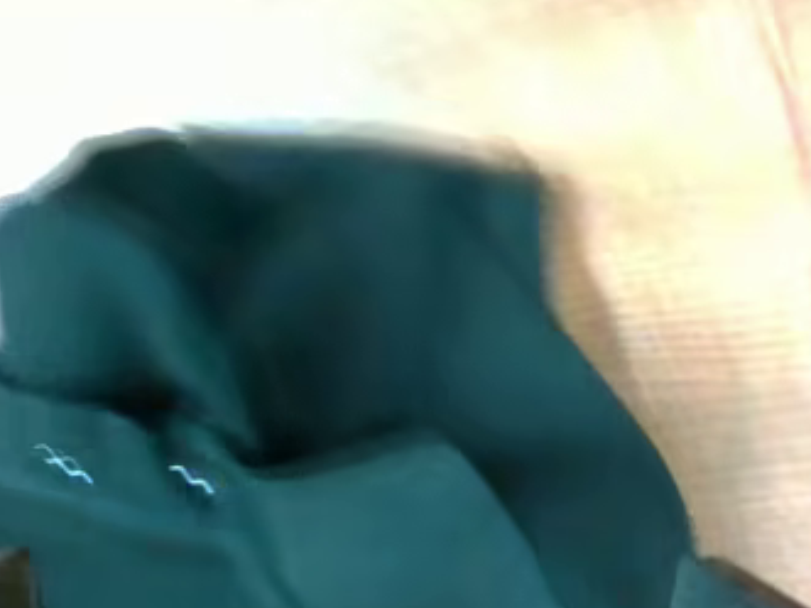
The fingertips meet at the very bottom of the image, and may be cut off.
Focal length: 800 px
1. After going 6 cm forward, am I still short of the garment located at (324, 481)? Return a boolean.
true
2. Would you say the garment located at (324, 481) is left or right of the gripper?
Left!
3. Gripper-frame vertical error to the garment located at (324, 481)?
5.8 cm down
